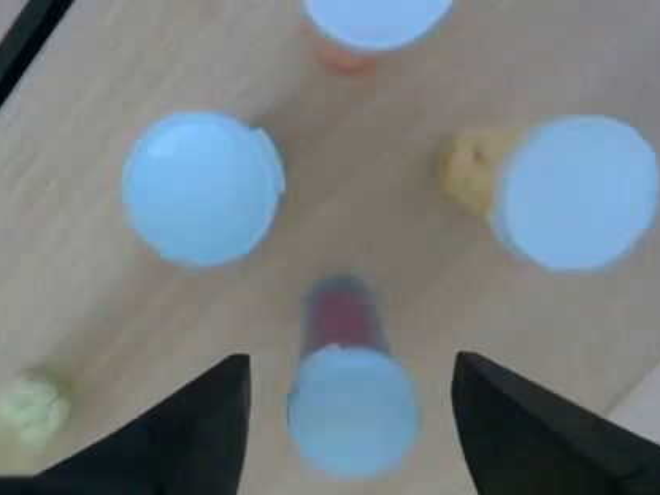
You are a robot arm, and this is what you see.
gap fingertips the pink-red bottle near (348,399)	0.012 meters.
